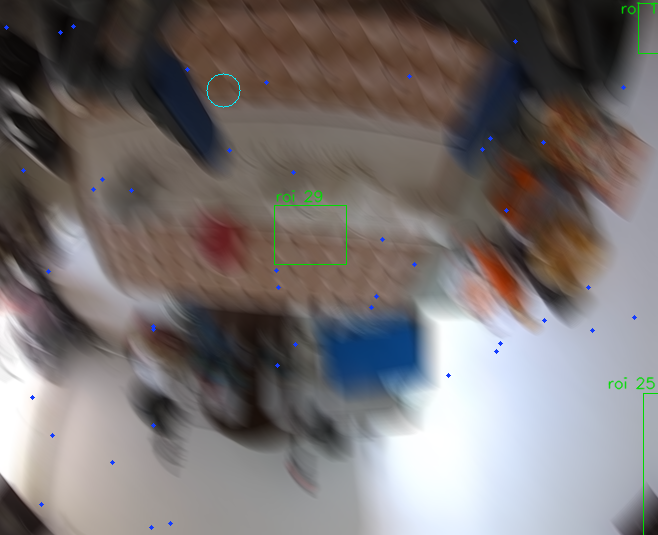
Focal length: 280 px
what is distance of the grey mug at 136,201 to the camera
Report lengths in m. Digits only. 0.441
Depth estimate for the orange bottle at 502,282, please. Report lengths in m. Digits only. 0.537
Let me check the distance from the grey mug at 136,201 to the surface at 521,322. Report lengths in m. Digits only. 0.818
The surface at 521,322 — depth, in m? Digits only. 0.481
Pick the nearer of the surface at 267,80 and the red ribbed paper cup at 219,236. surface at 267,80
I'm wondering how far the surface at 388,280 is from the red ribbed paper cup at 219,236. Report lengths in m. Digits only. 0.418
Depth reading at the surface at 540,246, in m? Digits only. 0.488
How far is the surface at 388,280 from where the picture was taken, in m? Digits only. 0.702
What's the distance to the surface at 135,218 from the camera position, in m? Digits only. 0.463
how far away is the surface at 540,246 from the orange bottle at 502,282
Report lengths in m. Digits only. 0.122
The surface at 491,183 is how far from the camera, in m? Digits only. 0.527
